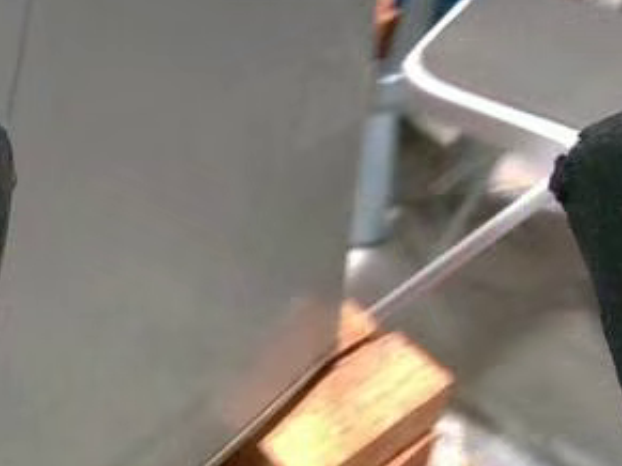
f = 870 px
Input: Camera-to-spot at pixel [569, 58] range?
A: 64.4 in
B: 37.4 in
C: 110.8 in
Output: B
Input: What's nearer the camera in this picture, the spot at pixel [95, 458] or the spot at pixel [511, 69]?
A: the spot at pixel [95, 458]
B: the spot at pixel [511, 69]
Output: A
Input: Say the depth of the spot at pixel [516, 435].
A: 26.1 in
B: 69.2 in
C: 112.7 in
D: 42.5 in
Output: D
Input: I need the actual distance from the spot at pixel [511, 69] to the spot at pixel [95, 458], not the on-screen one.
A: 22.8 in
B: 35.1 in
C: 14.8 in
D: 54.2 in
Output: A
